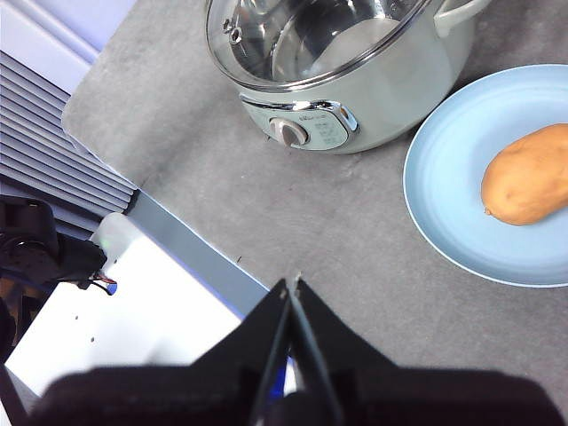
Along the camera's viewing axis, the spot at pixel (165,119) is 24 inches out.
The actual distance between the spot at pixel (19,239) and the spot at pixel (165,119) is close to 10 inches.
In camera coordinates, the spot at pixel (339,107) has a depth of 14 inches.
